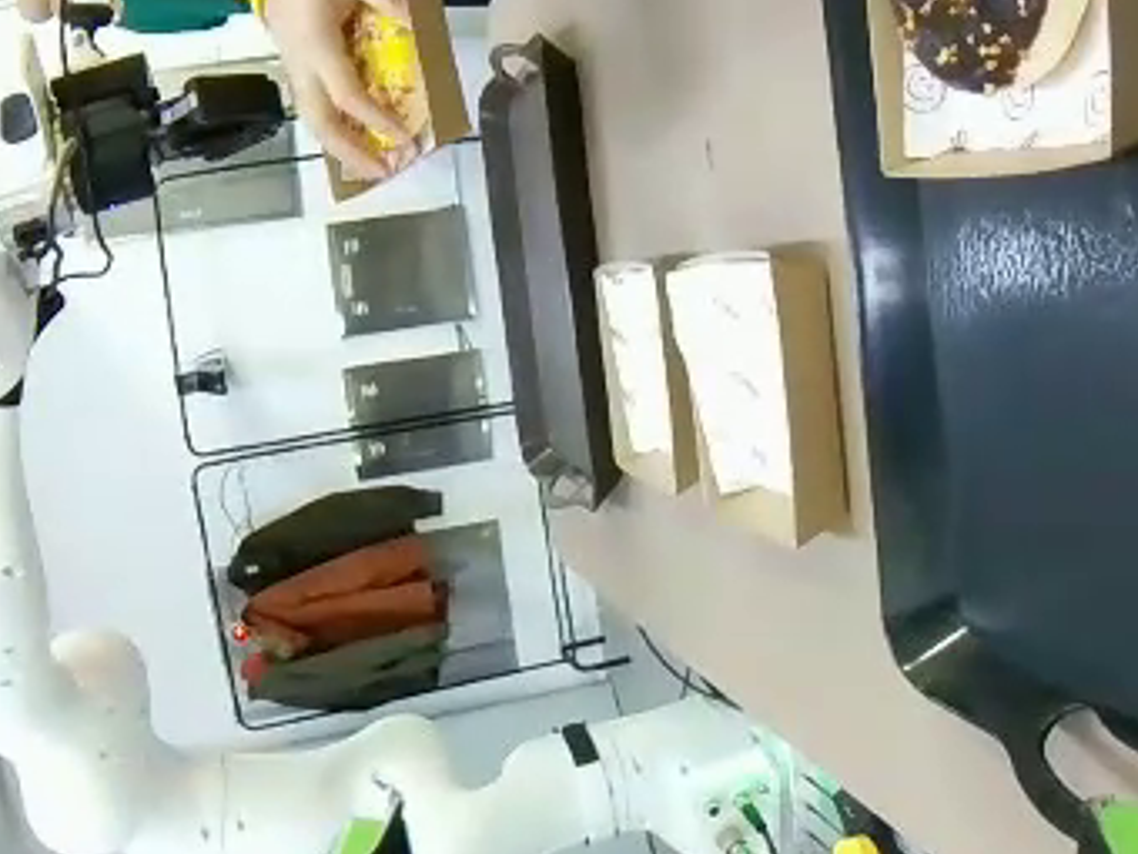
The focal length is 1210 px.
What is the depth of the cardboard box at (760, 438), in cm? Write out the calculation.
Actual span ≈ 15.1 cm
Endpoints: (744, 255), (770, 539)
Apparent span = √((770 − 744)² + (539 − 255)²) = 285 px
Distance from the camera = focal length × actual span ÷ apparent span = 1210 × 15.1 ÷ 285 = 64.1 cm
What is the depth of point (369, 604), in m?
4.128
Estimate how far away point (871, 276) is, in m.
0.479
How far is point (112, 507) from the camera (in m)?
3.923
